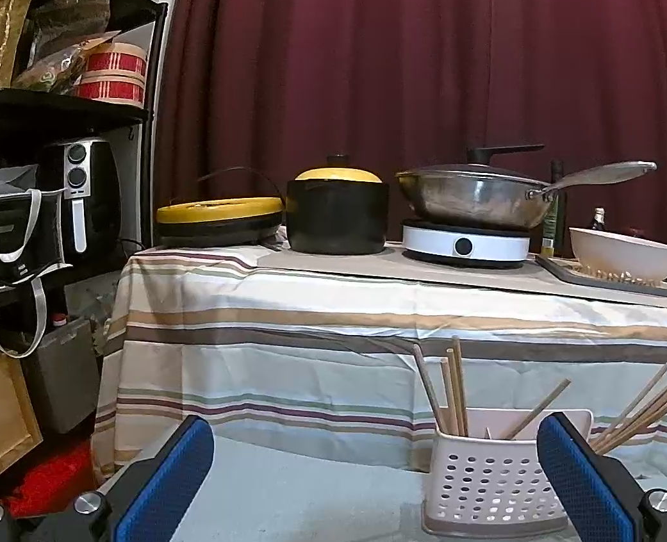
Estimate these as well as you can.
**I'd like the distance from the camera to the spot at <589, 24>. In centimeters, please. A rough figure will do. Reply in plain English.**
Seen from the camera, the spot at <589, 24> lies at a depth of 79 centimeters.

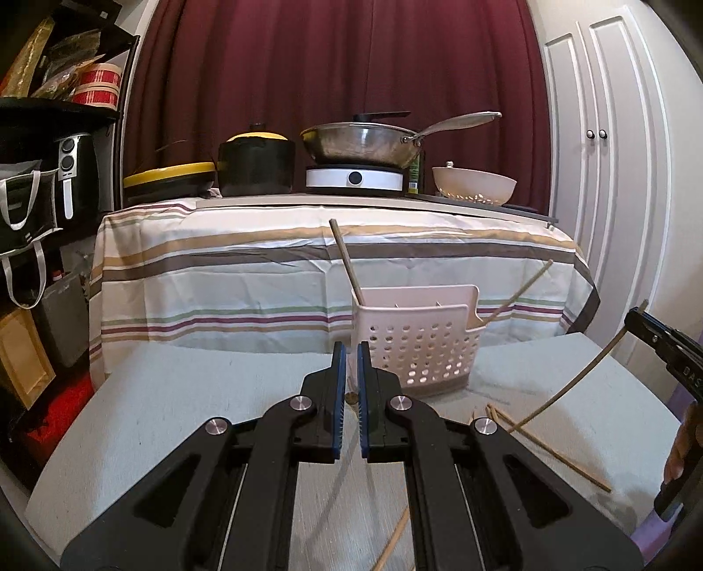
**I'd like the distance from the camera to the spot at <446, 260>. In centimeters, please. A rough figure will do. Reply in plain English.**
Seen from the camera, the spot at <446, 260> lies at a depth of 51 centimeters.

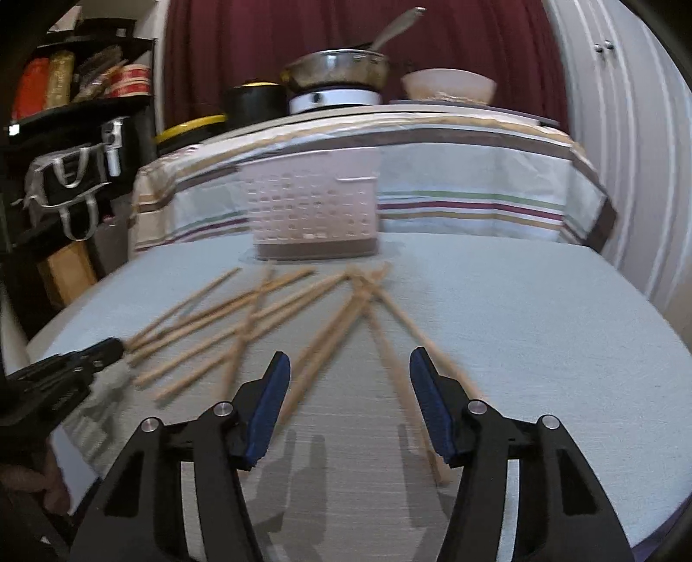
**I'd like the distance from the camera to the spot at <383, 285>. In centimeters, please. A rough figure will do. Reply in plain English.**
Seen from the camera, the spot at <383, 285> lies at a depth of 28 centimeters.

